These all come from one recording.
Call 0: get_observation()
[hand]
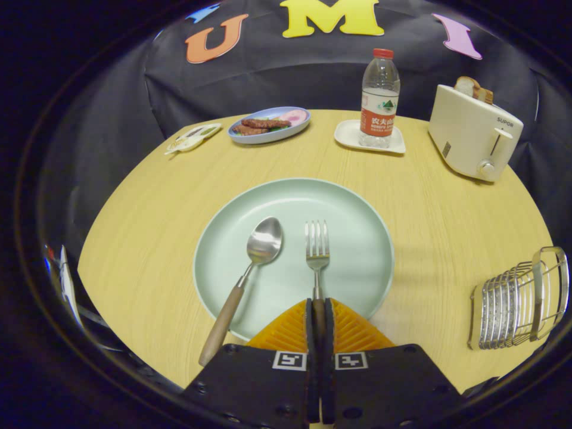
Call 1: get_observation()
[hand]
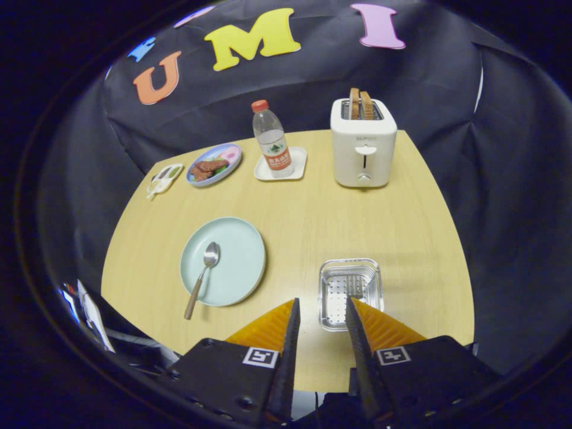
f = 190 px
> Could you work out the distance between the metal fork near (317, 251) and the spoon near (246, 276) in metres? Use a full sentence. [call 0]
The estimated distance from the spoon near (246, 276) to the metal fork near (317, 251) is 0.077 metres.
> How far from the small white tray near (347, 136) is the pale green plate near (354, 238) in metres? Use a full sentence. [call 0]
The pale green plate near (354, 238) and the small white tray near (347, 136) sit about 0.273 metres from each other.
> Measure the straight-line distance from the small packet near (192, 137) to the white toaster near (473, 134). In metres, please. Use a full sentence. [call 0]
Between the small packet near (192, 137) and the white toaster near (473, 134), the distance is 0.671 metres.
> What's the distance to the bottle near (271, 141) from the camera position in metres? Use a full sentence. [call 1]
The camera's distance to the bottle near (271, 141) comes out to 0.385 metres.
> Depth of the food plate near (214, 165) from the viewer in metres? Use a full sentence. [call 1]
The distance from the camera to the food plate near (214, 165) is 0.563 metres.
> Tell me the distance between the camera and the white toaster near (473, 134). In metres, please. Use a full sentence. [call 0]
The estimated depth of the white toaster near (473, 134) from the camera is 0.156 metres.
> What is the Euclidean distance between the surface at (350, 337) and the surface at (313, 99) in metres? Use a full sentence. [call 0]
The distance of the surface at (350, 337) from the surface at (313, 99) is about 0.725 metres.
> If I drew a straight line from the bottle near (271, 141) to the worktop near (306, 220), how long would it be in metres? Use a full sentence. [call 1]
The bottle near (271, 141) and the worktop near (306, 220) sit about 0.208 metres from each other.
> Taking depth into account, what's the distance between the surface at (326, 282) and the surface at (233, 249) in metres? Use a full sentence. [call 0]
In the real scene, the surface at (326, 282) and the surface at (233, 249) are separated by 0.111 metres, point to point.
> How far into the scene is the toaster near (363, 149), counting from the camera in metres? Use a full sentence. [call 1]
The estimated depth of the toaster near (363, 149) from the camera is 0.306 metres.
